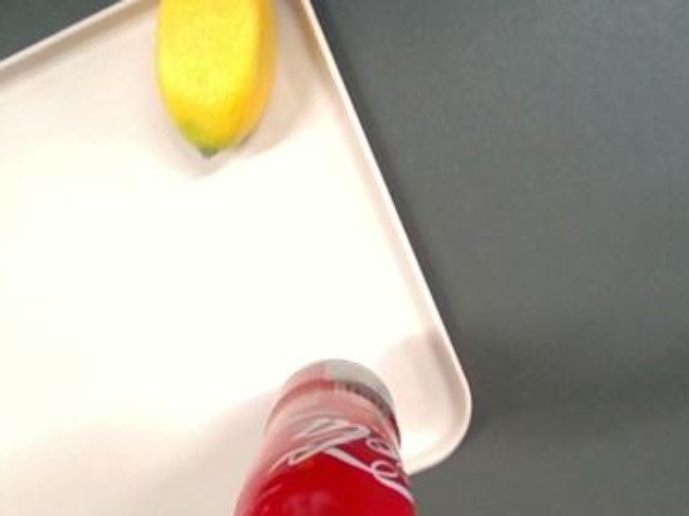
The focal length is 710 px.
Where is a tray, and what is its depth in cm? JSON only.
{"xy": [54, 309], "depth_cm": 36.6}
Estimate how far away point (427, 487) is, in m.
0.381
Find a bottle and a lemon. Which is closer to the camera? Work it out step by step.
Bottle: pixel (326, 513), depth ≈ 16.2 cm
Lemon: pixel (215, 36), depth ≈ 29.7 cm
Depths: 16.2 < 29.7
Closer to the camera: bottle
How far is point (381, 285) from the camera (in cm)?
35.9
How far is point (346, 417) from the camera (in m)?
0.202
